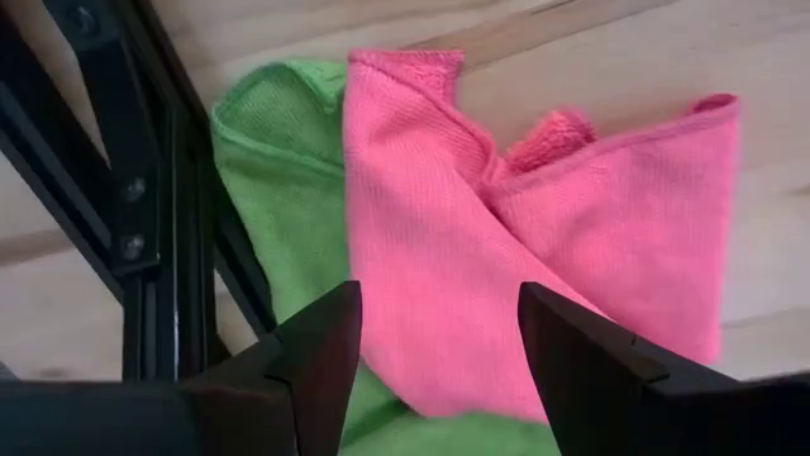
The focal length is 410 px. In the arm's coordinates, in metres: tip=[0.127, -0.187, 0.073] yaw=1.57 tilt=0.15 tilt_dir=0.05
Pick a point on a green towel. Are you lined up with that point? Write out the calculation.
Green towel: pixel (276, 118)
Spot straight below the gripper: (434, 215)
Offset right in the image ≈ -0.065 m
Offset up in the image ≈ 0.029 m
Image right, in the arm's axes = (cos(yaw), sin(yaw)) = (cos(1.57), sin(1.57)) = (0.001, 1.000)
Image up, in the arm's axes = (-sin(yaw), cos(yaw)) = (-1.000, 0.001)
Move = offset right · image right + offset up · image up = -0.065 · (0.001, 1.000) + 0.029 · (-1.000, 0.001) = (-0.029, -0.065) m
Target = tip + move = (0.127, -0.187) + (-0.029, -0.065) = (0.098, -0.252) m
Length of the move = √((-0.029)² + (-0.065)²) = 0.071 m
Lined up (within 0.02 m)? 0.071 ≥ 0.02, so no
